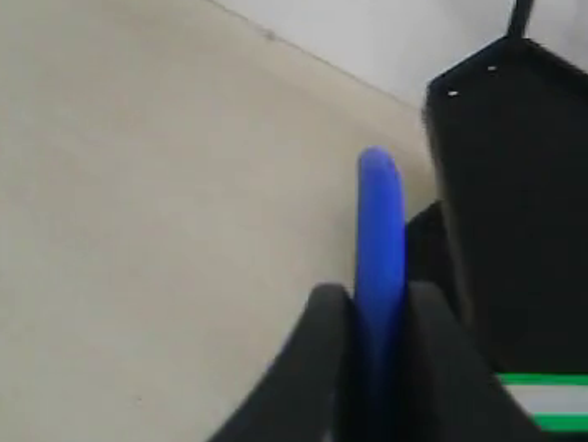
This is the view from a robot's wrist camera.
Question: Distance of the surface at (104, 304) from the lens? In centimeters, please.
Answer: The surface at (104, 304) sits about 63.3 cm away.

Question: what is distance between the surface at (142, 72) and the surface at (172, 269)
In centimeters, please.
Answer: Straight line: 25.1 cm.

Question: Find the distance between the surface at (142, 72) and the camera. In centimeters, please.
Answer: About 82.0 cm from the camera.

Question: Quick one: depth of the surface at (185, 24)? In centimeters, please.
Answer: The surface at (185, 24) sits about 87.8 cm away.

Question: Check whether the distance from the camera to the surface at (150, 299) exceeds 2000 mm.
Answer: no

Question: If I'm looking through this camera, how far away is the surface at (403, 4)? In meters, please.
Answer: It's roughly 0.735 m from the lens.

